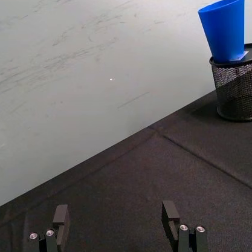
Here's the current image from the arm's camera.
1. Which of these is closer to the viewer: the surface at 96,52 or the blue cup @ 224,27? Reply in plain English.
The closer one is the blue cup @ 224,27.
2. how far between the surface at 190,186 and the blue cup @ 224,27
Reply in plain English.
Looks like 22.6 cm.
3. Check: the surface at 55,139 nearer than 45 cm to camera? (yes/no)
no
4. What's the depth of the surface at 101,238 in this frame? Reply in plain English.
Looks like 28.4 cm.
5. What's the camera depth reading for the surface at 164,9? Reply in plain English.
Somewhere near 67.8 cm.
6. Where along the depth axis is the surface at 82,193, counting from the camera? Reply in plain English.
Maybe 36.5 cm.
